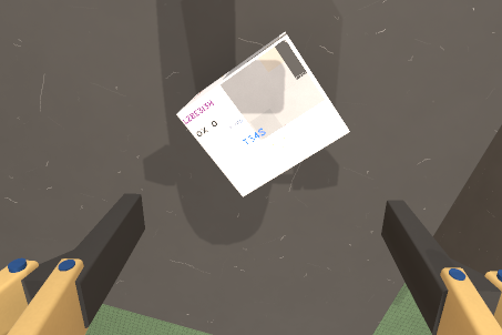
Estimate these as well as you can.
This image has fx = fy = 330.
Prompt: Need the left-right offset of the spot at (366, 93) wrt the fingertips.
Response: 10 centimeters right

Prompt: Approach-axis distance from fingertips to the box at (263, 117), please.
Response: About 13 centimeters

Prompt: Along the direction of approach, how far does the spot at (366, 93) lie ahead of the tips?
Response: About 20 centimeters

